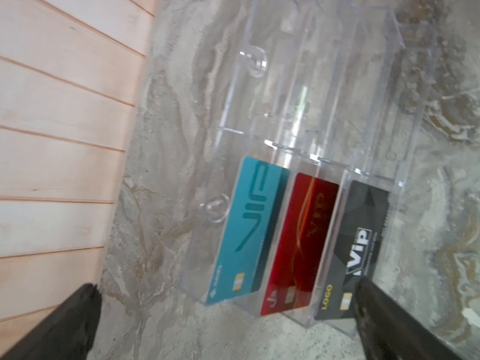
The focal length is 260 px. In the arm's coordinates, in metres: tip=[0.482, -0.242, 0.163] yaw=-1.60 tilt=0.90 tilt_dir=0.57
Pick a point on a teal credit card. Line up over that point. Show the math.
Teal credit card: pixel (261, 177)
Where the gripper would land: (309, 258)
Offset right in the picture ≈ -0.016 m
Offset up in the picture ≈ 0.050 m
Picture right, in the arm's axes = (cos(yaw), sin(yaw)) = (cos(-1.60), sin(-1.60)) = (-0.029, -1.000)
Picture up, in the arm's axes = (-sin(yaw), cos(yaw)) = (1.000, -0.029)
Move = offset right × picture right + offset up × picture up = -0.016 × (-0.029, -1.000) + 0.050 × (1.000, -0.029) = (0.050, 0.015) m
Target = tip + move = (0.482, -0.242) + (0.050, 0.015) = (0.532, -0.227) m
Distance to move = √(0.050² + 0.015²) = 0.052 m
Already lined up (within 0.02 m)? 0.052 ≥ 0.02, so no
